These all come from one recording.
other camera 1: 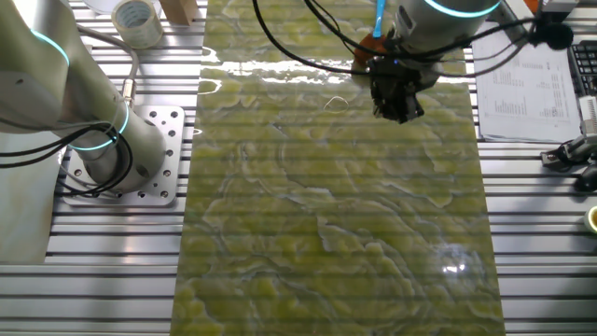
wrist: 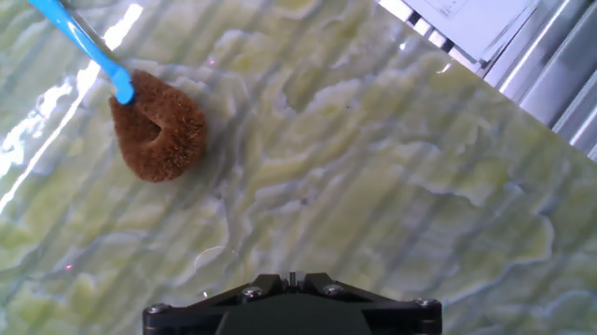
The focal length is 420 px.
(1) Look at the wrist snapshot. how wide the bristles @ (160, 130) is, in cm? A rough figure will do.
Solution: 8 centimetres
